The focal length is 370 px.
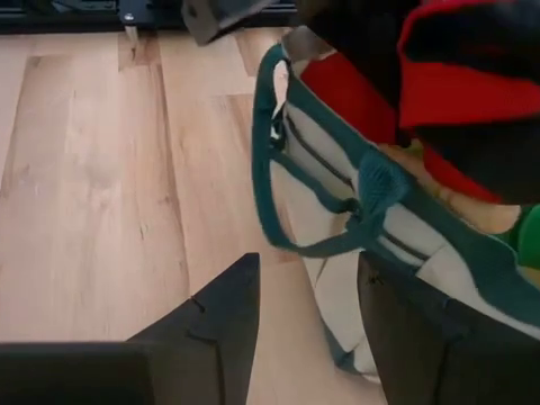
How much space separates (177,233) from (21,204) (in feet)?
0.41

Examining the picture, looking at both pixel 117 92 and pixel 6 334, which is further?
pixel 117 92

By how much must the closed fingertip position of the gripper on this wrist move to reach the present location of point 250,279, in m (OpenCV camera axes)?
(-0.017, -0.001, -0.023)

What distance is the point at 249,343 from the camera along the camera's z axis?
3.32 inches

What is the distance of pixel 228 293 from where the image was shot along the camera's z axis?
0.253 ft

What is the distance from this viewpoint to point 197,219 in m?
0.30

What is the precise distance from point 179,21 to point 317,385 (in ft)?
1.37

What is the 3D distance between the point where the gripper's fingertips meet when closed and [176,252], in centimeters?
19.0

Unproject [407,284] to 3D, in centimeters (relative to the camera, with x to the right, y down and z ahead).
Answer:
(3.1, 1.8, 8.2)

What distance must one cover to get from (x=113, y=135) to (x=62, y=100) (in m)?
0.07

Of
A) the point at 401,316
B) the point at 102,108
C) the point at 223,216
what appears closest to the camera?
the point at 401,316

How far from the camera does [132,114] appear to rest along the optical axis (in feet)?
1.18

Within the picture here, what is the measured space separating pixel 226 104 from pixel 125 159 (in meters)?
0.12

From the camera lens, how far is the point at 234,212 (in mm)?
306

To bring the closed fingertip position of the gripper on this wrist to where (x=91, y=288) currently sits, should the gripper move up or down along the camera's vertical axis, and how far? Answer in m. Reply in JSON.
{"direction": "down", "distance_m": 0.041}

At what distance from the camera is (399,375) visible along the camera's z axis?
7.8 cm

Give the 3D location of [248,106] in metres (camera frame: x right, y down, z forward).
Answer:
(-0.023, -0.101, 0.385)

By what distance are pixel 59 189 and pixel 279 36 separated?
0.32 meters

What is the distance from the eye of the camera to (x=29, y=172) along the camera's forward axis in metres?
0.31

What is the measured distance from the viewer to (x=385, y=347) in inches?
3.32

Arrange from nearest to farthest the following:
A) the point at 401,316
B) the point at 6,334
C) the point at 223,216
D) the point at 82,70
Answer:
the point at 401,316 < the point at 6,334 < the point at 223,216 < the point at 82,70

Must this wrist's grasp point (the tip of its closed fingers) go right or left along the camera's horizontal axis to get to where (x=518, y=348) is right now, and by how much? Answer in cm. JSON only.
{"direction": "right", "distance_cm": 1.9}

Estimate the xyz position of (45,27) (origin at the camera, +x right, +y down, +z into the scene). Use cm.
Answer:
(-25.4, -19.8, 41.5)

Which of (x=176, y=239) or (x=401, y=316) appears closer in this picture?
(x=401, y=316)

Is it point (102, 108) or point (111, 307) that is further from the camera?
point (102, 108)

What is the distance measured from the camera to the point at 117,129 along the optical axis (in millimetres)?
346

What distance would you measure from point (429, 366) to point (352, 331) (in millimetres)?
159
